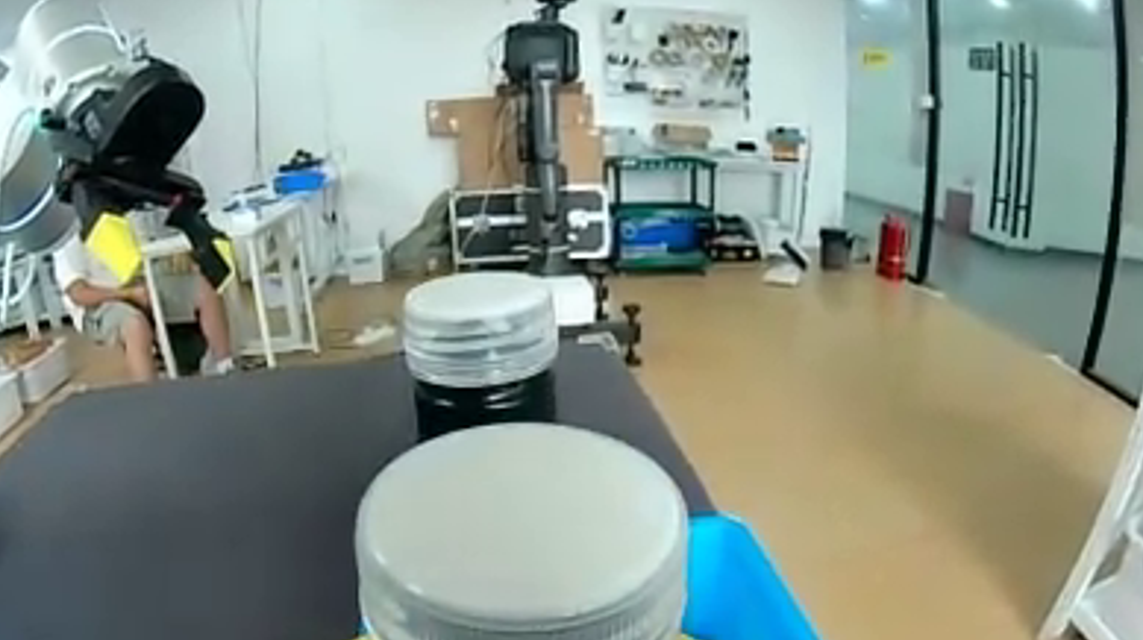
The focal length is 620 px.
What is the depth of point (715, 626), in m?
0.283
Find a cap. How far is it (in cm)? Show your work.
Pixel: (518, 547)
Opposite edges: (359, 579), (683, 579)
Size in pixels = 683 - 359 = 324 px
True size ≈ 4.2 cm
Distance from the camera = focal length × true size / size in pixels = 620 × 4.2 / 324 = 8.0 cm
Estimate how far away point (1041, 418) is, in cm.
203.2
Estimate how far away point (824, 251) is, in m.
3.984
